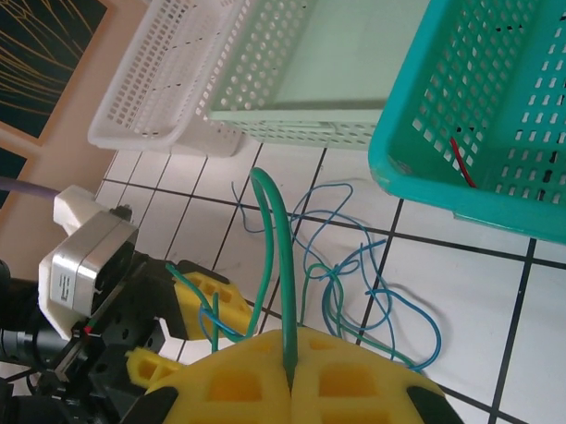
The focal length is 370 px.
how far away is point column 488, row 74 from the camera in this shot

approximately 0.266 meters

how far away is point column 105, row 127 from the camera in this shot

approximately 0.547 meters

how far away is point column 285, row 11 from the camera in this shot

approximately 0.453 meters

how far away is point column 565, row 22 from the camera in this shot

approximately 0.283 meters

how far away is point column 516, row 111 from the camera in this shot

approximately 0.279 meters

how far away is point column 227, row 412 from the camera in this shot

approximately 0.058 meters

